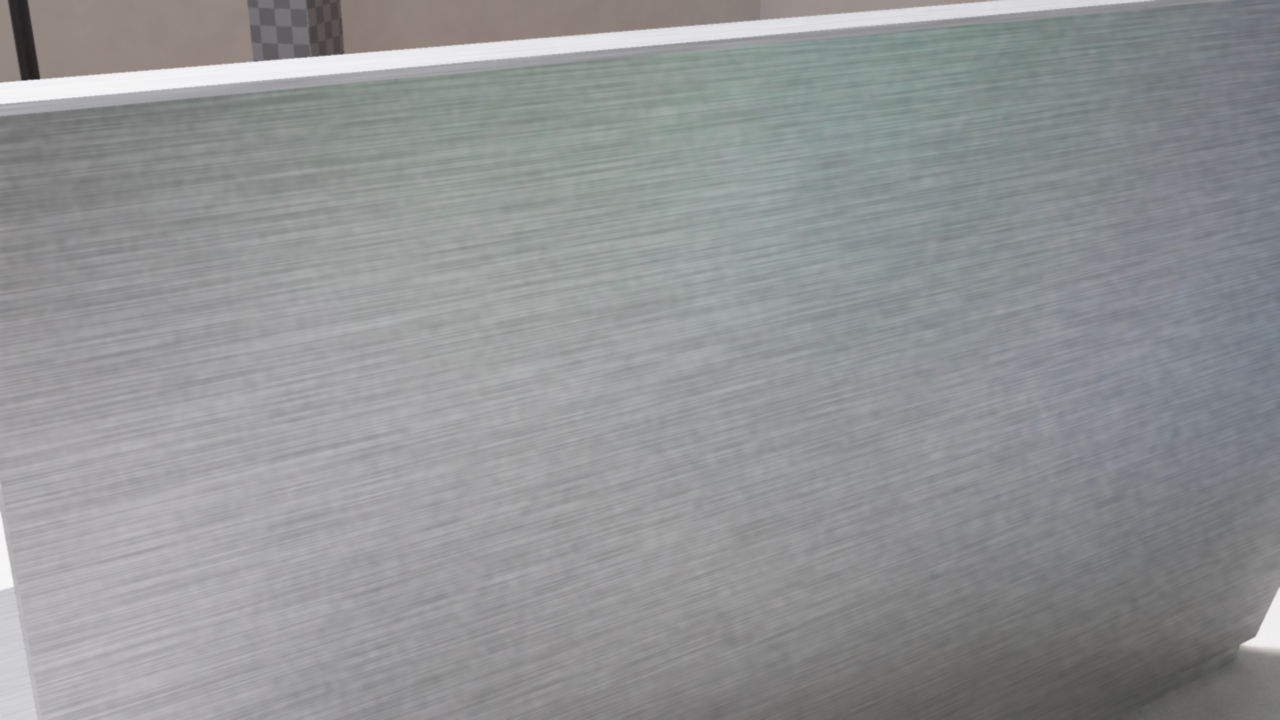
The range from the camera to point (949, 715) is 12.9 inches.
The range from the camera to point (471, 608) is 8.5 inches.
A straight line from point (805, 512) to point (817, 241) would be 2.4 inches long.
